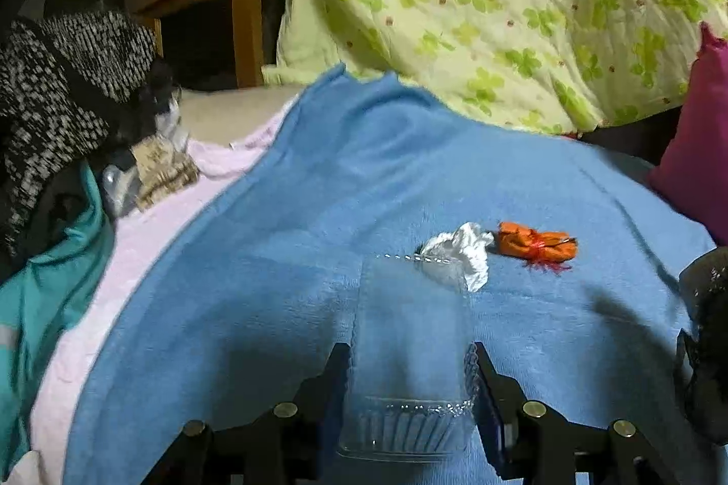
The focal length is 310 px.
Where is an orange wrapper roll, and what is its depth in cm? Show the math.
Location: (540, 248)
Endpoints: (533, 265), (539, 231)
Size in pixels = sqrt((539 - 533)^2 + (265 - 231)^2) = 35 px
Physical size ≈ 3.0 cm
Depth = focal length * physical size / size in pixels = 310 * 3.0 / 35 = 26.6 cm
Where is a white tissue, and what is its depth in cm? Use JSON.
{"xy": [466, 245], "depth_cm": 20.8}
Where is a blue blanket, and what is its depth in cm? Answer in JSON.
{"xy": [242, 310], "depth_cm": 20.6}
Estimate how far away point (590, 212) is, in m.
0.33
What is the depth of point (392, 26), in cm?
57.5
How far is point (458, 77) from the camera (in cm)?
63.5
